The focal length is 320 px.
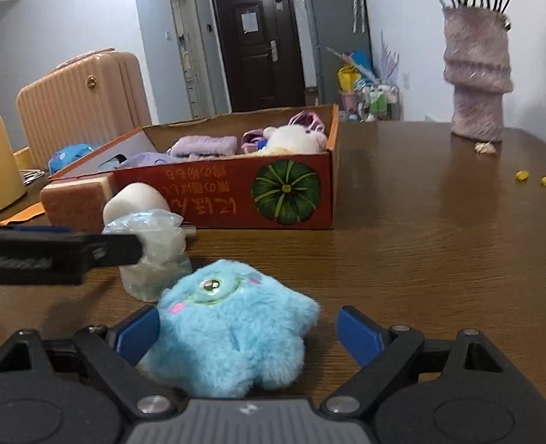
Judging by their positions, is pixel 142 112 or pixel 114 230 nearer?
pixel 114 230

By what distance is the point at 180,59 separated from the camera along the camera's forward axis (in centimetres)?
308.7

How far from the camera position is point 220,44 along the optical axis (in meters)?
4.184

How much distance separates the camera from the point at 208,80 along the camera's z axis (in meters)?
3.865

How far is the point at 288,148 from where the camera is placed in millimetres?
293

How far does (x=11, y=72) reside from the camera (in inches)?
97.48

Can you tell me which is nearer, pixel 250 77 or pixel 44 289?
pixel 44 289

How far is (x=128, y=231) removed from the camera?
0.670ft

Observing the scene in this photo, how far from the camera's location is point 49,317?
0.206m

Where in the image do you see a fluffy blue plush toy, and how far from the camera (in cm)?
[232, 329], 14.7 cm

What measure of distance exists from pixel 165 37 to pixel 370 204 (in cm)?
326.6

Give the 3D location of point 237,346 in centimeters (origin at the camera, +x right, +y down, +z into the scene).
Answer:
(-1.6, 5.8, 14.2)

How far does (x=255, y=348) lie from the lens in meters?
0.142

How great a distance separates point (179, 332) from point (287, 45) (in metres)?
4.716

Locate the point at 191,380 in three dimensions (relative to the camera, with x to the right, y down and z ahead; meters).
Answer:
(-0.036, 0.072, 0.131)

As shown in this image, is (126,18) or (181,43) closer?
(126,18)

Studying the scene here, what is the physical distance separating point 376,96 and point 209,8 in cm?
350.9

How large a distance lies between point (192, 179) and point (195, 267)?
77 mm
